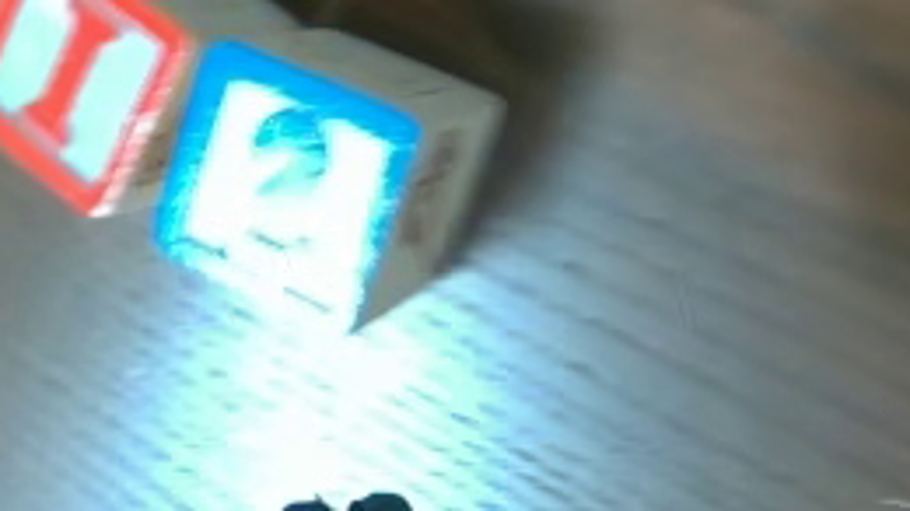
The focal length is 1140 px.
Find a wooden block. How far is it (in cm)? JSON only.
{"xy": [334, 138], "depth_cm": 13.2}
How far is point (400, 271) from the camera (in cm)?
14.3
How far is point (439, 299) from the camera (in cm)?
16.3
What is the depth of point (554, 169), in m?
0.153
